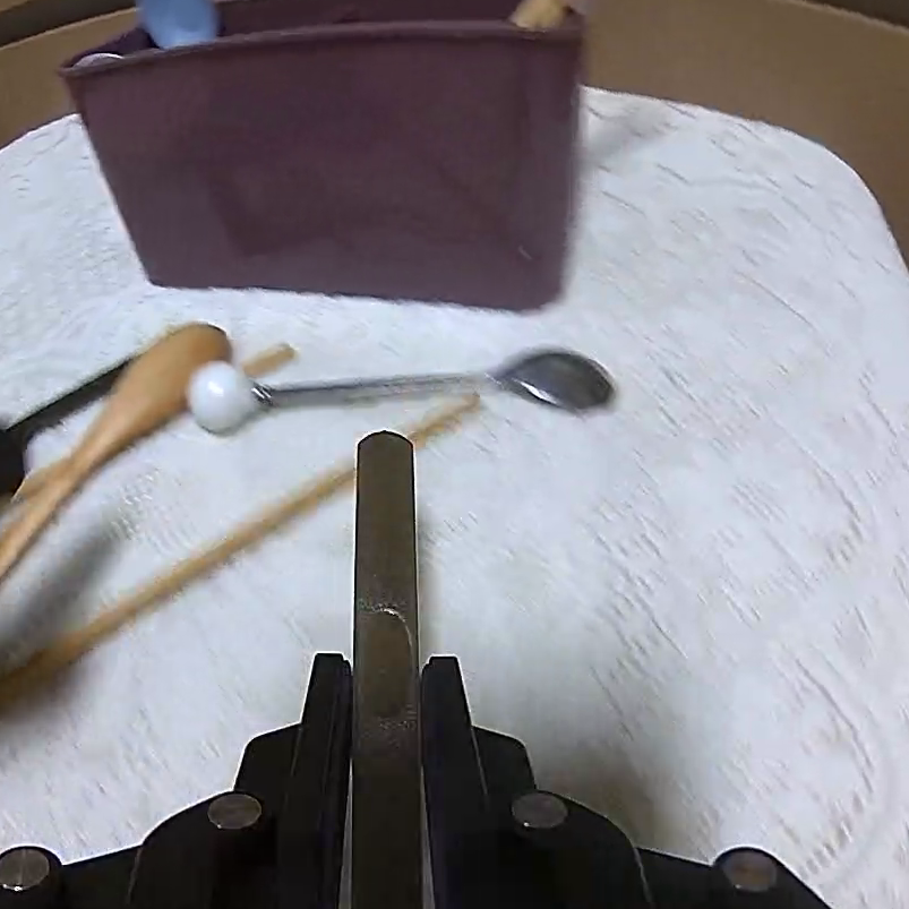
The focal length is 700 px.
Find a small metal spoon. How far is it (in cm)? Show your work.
Location: (549, 376)
Edges: (188, 399), (612, 381)
Size in pixels = sqrt((612 - 188)^2 + (399 - 381)^2) = 424 px
Real size ≈ 13.7 cm
Depth = focal length * real size / size in pixels = 700 * 13.7 / 424 = 22.6 cm
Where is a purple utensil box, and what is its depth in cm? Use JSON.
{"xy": [361, 136], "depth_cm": 19.9}
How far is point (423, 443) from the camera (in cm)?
21.0
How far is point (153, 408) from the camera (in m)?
0.223
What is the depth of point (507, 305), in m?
0.239
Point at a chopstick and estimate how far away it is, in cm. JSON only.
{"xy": [329, 483], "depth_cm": 20.6}
